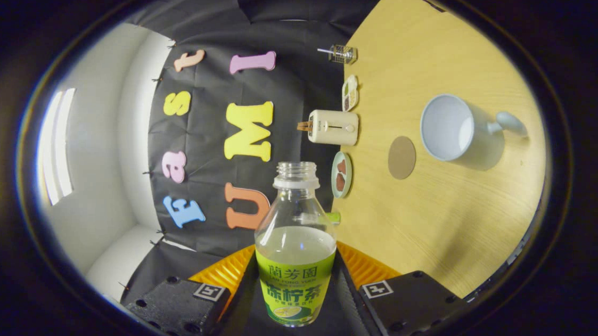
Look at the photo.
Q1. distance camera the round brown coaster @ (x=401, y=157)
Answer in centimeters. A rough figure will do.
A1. 35

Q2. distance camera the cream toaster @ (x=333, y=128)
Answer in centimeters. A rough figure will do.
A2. 56

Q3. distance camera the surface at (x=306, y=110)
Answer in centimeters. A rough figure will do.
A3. 84

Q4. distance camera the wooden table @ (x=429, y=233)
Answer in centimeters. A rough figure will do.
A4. 20

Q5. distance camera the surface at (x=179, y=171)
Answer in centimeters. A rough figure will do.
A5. 92

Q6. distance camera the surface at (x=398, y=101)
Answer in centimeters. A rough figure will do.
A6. 36

